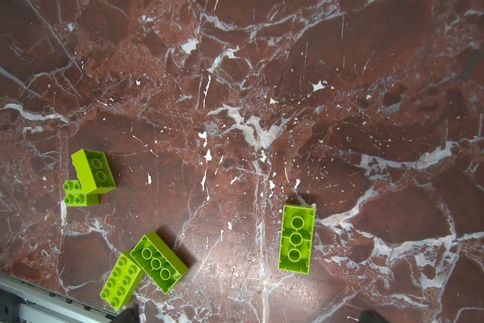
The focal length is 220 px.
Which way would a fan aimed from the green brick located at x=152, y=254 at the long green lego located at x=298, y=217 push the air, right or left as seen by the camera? right
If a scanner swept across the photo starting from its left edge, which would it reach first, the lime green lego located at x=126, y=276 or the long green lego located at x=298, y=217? the lime green lego
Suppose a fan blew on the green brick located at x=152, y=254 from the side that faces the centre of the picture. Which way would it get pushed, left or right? left
